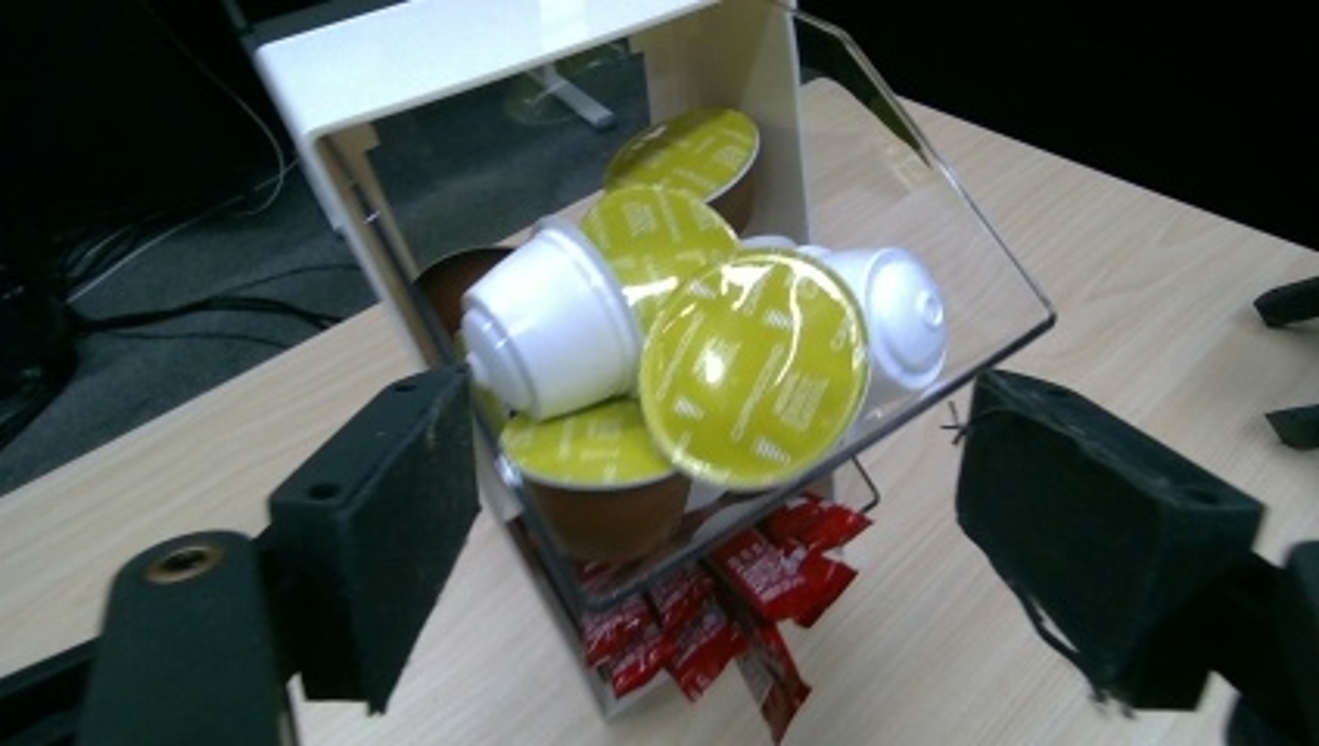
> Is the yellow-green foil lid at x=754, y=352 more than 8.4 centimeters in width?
no
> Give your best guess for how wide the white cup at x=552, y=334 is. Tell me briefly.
Best guess: 4 centimeters.
